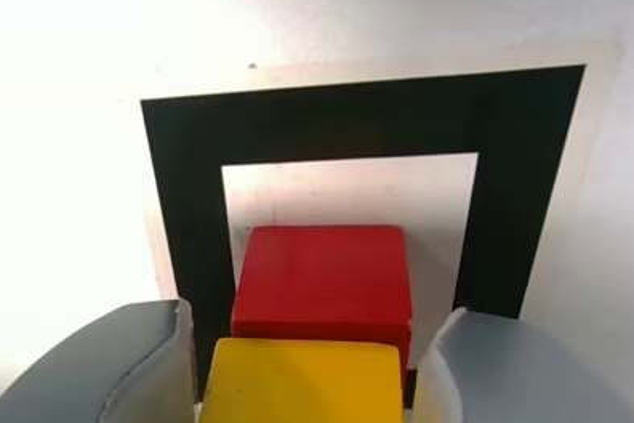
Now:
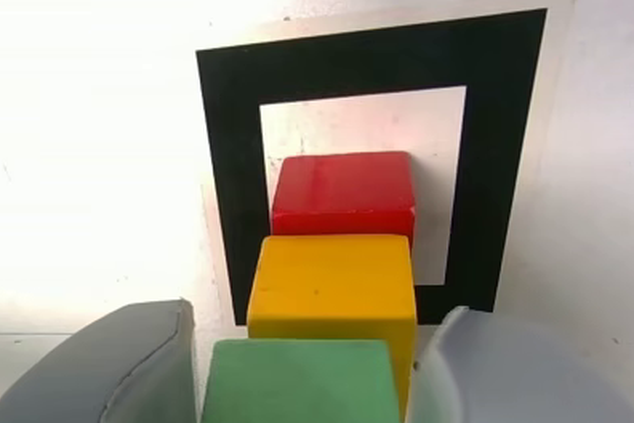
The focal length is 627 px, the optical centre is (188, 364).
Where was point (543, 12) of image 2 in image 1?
[580, 68]
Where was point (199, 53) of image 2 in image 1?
[144, 103]
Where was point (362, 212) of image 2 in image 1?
[347, 320]
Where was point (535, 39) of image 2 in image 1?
[568, 99]
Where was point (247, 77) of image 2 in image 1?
[205, 134]
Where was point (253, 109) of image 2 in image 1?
[214, 171]
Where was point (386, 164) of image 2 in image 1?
[377, 244]
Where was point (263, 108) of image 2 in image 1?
[226, 169]
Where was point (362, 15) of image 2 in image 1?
[350, 64]
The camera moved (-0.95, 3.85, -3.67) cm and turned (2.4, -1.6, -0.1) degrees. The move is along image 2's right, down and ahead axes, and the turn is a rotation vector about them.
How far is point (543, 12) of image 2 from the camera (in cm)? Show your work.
Match in image 1: (580, 68)
Lens distortion: small
With the camera's turn undone = (580, 68) rotated by (-2.4, 1.6, 0.1) degrees = (598, 95)
Disparity in y = 95 − 12 = 83 px
Pixels from centre = 95 − 364 = -269 px
Depth = (focal length × move down − pixels from centre × move ahead) / disparity = (627 × 3.85 − (-269) × (-3.67)) / 83 = (2413.95 − 987.23) / 83 = 1426.72 / 83 = 17.2 cm
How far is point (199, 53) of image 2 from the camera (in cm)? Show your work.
Match in image 1: (144, 103)
Lens distortion: small
With the camera's turn undone = (144, 103) rotated by (-2.4, 1.6, 0.1) degrees = (163, 134)
Disparity in y = 134 − 53 = 81 px
Pixels from centre = 134 − 364 = -230 px
Depth = (focal length × move down − pixels from centre × move ahead) / disparity = (627 × 3.85 − (-230) × (-3.67)) / 81 = (2413.95 − 844.1) / 81 = 1569.85 / 81 = 19.4 cm
